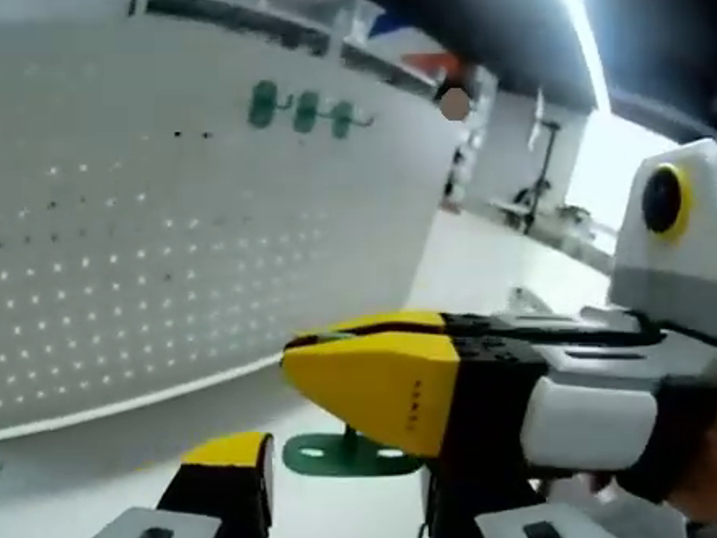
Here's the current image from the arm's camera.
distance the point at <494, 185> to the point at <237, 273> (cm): 509
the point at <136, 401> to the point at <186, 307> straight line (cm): 13
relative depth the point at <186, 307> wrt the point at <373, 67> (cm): -272
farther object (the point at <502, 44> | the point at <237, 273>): point at <502, 44>
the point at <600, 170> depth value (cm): 395
